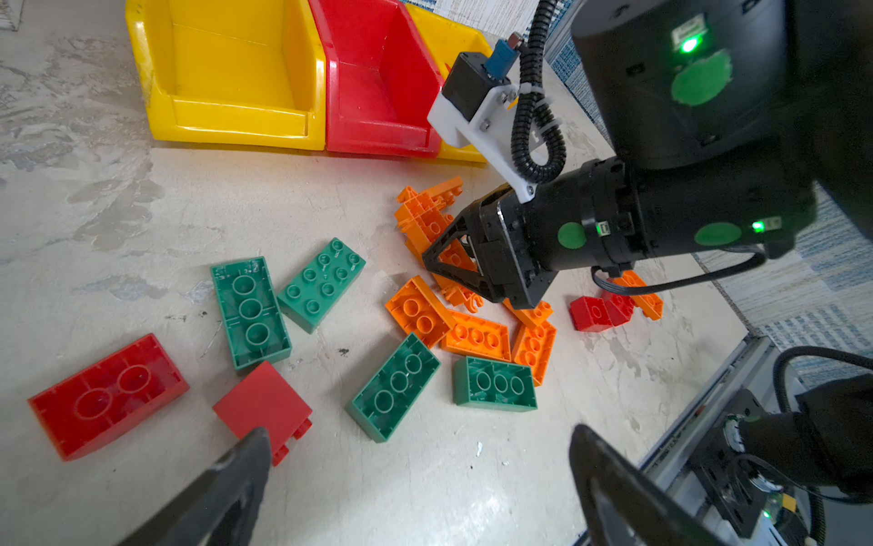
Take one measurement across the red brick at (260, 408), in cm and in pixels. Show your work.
Physical size ≈ 3.8 cm
Opposite edges: (238, 384), (289, 439)
Size in pixels = sqrt((289 - 238)^2 + (439 - 384)^2) = 75 px
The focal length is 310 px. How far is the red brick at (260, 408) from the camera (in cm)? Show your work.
Depth = focal length * physical size / size in pixels = 310 * 3.8 / 75 = 15.7 cm
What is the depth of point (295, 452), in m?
0.185
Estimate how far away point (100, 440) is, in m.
0.144
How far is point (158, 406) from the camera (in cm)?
15.9
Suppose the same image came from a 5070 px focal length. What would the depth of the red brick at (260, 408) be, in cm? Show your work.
Depth = focal length * physical size / size in pixels = 5070 * 3.8 / 75 = 256.9 cm
